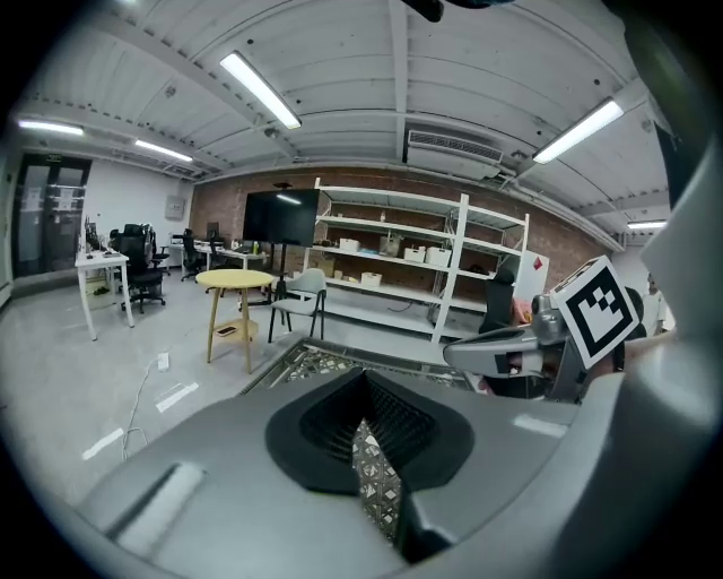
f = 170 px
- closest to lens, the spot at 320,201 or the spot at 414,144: spot at 414,144
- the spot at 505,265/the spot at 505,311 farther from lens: spot at 505,265
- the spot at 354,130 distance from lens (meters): 2.1
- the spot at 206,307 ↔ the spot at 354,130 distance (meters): 3.5
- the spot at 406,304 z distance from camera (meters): 2.8
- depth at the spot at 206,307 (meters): 2.0
